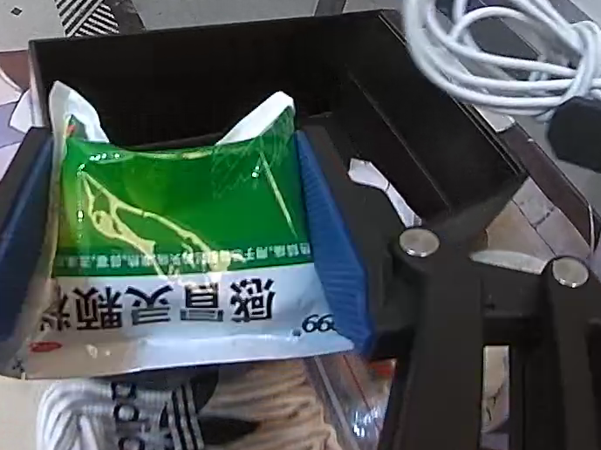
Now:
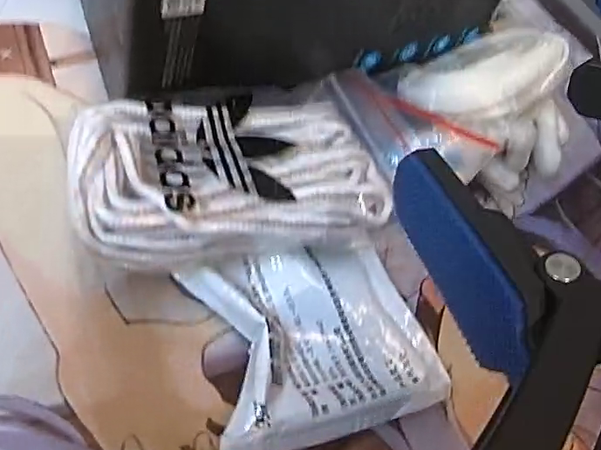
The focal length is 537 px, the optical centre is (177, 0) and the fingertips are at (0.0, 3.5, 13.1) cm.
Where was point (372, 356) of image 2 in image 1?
out of view
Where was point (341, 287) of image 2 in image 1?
out of view
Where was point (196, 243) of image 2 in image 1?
out of view
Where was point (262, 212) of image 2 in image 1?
out of view
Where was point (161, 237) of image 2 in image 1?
out of view
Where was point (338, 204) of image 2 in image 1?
out of view
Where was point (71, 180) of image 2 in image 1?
out of view
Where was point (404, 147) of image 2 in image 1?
[366, 409]
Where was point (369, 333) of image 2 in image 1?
out of view
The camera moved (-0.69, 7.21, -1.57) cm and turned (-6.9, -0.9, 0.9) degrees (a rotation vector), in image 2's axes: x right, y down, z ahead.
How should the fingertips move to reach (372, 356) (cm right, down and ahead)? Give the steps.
In image 1: out of view, so can't triangulate
Depth by eye ≈ 12.0 cm
Right of the camera ≈ 5.5 cm
Down from the camera ≈ 10.1 cm
Offset = (right, down, depth) - fingertips = (5.5, 10.1, 12.0) - (0.0, 3.5, 13.1) = (5.5, 6.6, -1.1) cm
Between the fingers? no
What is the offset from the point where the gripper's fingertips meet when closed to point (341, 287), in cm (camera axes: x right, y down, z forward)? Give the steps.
In image 1: out of view, so can't triangulate
Depth by eye ≈ 13.7 cm
Right of the camera ≈ 4.8 cm
Down from the camera ≈ 8.5 cm
Offset = (right, down, depth) - fingertips = (4.8, 8.5, 13.7) - (0.0, 3.5, 13.1) = (4.8, 5.0, 0.6) cm
Between the fingers? no
